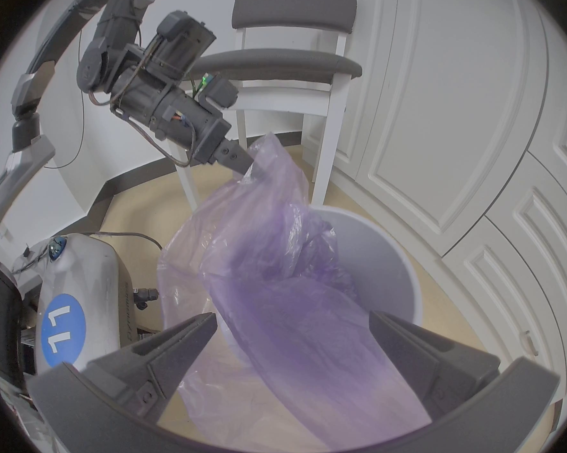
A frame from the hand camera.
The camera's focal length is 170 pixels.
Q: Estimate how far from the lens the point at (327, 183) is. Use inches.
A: 12.4 in
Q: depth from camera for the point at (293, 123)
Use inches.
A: 36.9 in
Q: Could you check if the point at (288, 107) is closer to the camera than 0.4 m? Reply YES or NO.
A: YES
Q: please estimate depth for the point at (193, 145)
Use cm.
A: 16.0 cm
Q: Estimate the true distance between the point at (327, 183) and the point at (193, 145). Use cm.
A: 24.0 cm
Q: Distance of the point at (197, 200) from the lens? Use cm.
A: 44.5 cm
